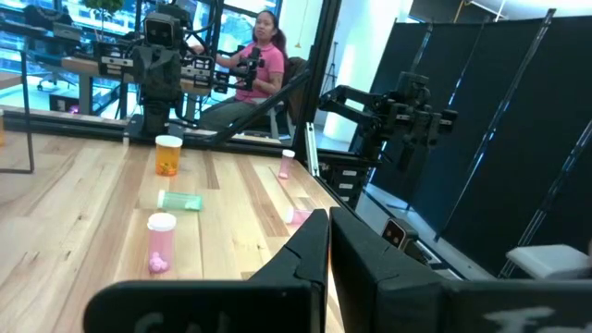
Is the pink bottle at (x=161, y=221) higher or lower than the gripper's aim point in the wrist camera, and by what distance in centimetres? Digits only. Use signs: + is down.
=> +10.4
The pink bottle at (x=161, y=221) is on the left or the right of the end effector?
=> left
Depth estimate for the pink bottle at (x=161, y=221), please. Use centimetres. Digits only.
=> 31.4
